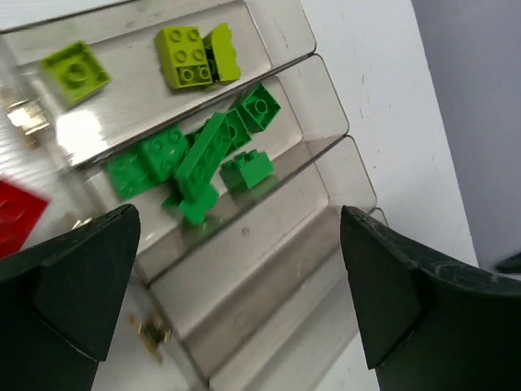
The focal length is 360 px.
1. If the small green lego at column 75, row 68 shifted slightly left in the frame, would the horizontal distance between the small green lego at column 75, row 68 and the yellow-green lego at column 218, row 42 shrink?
No.
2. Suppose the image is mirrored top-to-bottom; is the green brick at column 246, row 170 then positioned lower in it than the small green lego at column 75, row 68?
No.
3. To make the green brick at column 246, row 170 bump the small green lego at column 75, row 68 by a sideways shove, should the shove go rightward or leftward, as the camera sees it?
Leftward.
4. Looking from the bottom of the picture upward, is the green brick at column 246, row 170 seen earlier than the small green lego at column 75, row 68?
Yes.
